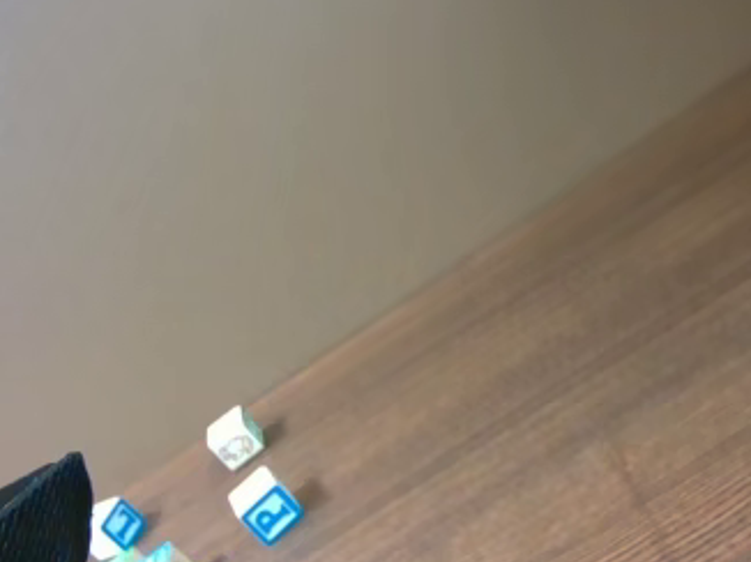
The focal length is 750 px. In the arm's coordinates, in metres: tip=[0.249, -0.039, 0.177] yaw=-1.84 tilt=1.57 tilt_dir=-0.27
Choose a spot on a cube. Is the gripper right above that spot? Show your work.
Cube: pixel (263, 505)
Going straight down, the gripper lands: below the picture
Offset right in the picture ≈ -0.240 m
Offset up in the picture ≈ 0.267 m
Picture right, in the arm's axes = (cos(yaw), sin(yaw)) = (cos(-1.84), sin(-1.84)) = (-0.266, -0.964)
Picture up, in the arm's axes = (-sin(yaw), cos(yaw)) = (0.964, -0.266)
Move = offset right × picture right + offset up × picture up = -0.240 × (-0.266, -0.964) + 0.267 × (0.964, -0.266) = (0.321, 0.160) m
Goal = tip + move = (0.249, -0.039) + (0.321, 0.160) = (0.570, 0.121) m
Distance to move = √(0.321² + 0.160²) = 0.359 m
Lined up (within 0.02 m)? 0.359 ≥ 0.02, so no
